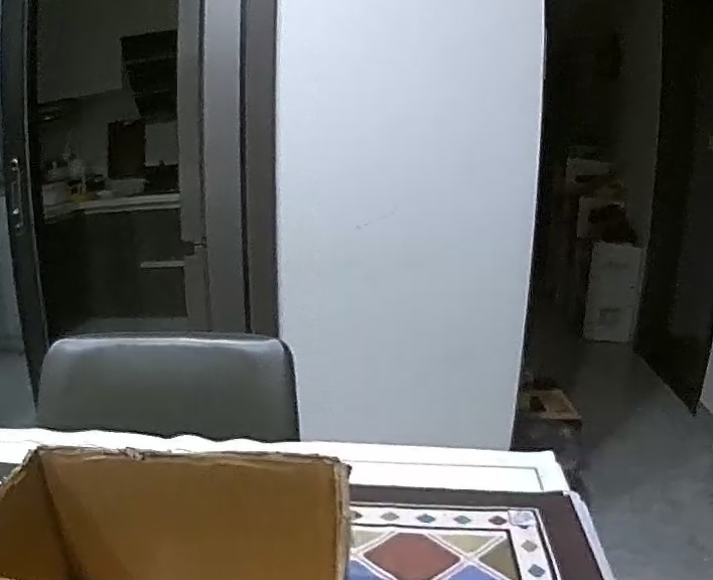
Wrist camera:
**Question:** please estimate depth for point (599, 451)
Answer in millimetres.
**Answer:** 2179 millimetres

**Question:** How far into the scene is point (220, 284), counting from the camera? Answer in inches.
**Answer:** 65.9 inches

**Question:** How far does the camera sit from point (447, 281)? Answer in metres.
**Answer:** 1.448 metres

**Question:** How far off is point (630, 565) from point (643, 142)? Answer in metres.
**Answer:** 2.718 metres

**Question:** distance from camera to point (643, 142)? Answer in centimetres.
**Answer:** 342.5 centimetres

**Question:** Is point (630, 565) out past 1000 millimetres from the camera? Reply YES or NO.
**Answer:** YES

